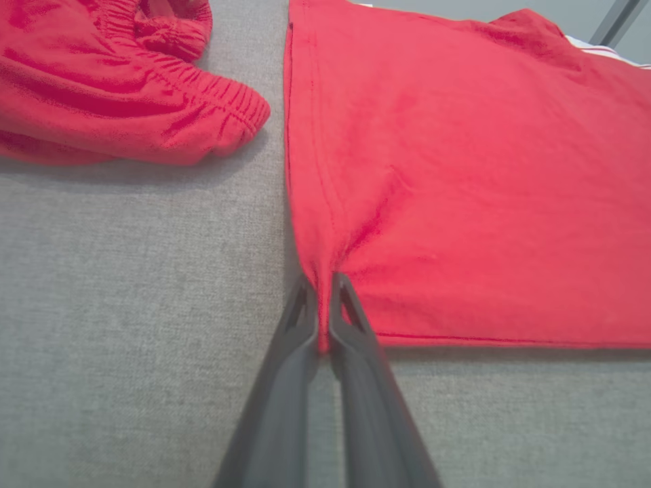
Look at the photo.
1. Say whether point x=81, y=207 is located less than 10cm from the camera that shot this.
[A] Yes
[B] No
B
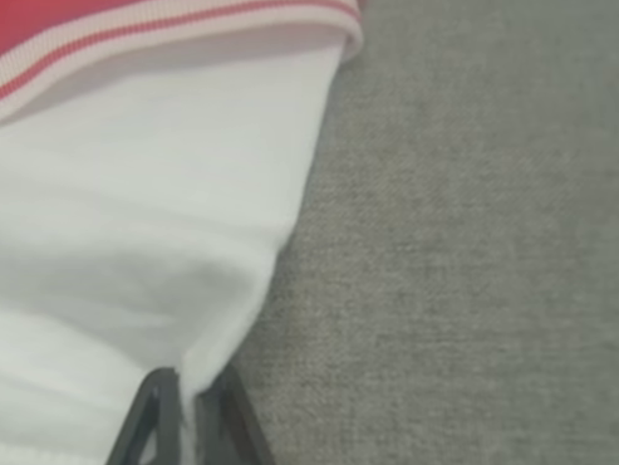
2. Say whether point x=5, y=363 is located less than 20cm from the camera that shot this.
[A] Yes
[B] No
A
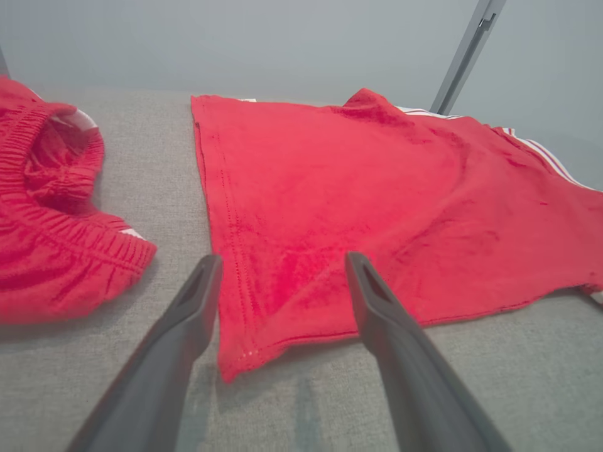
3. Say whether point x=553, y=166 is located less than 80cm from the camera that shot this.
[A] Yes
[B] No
A
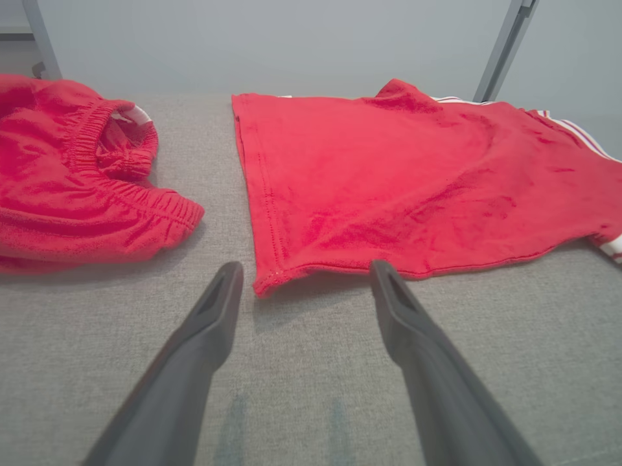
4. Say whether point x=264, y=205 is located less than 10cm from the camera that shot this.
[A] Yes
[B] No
B
